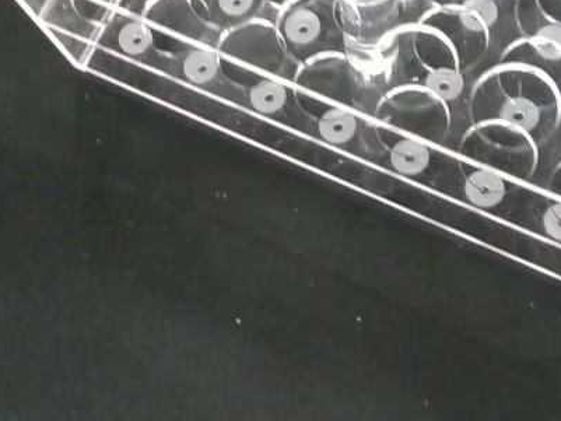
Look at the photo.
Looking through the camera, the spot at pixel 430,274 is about 0.249 metres away.
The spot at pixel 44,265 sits 0.264 metres from the camera.
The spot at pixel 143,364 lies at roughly 0.252 metres from the camera.
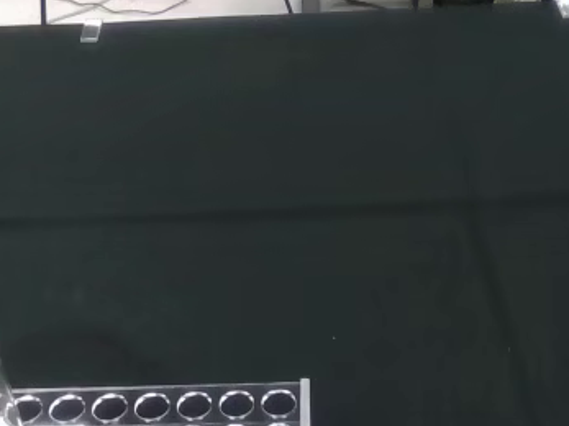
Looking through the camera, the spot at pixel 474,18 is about 1.058 metres away.
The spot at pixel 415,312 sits 0.714 metres from the camera.
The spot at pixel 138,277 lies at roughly 0.754 metres from the camera.
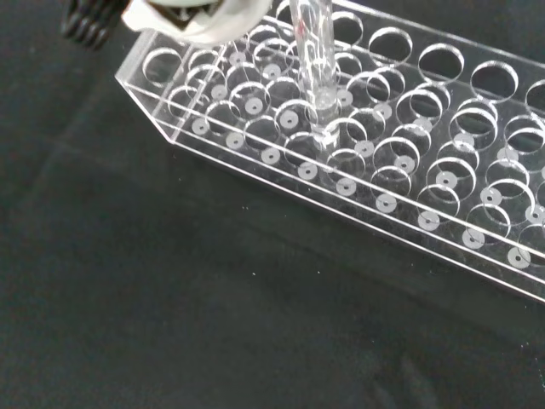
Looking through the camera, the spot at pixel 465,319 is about 0.265 metres away.
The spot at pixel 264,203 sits 0.298 metres from the camera.
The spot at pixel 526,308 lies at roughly 0.263 metres from the camera.
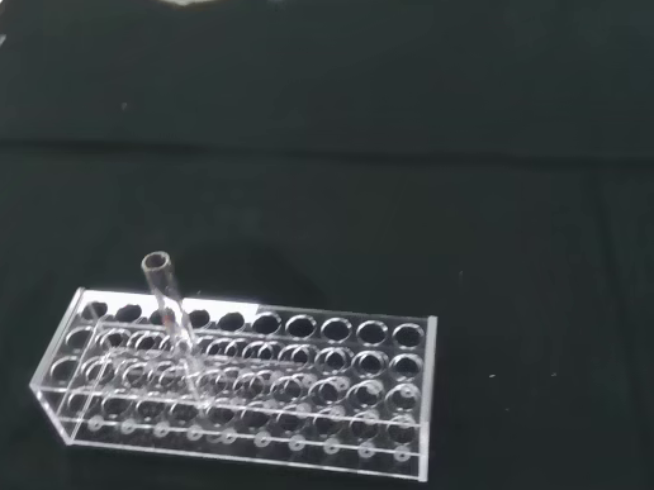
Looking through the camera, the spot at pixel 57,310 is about 0.630 metres away.
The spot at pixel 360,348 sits 0.551 metres from the camera.
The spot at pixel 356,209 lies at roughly 0.690 metres from the camera.
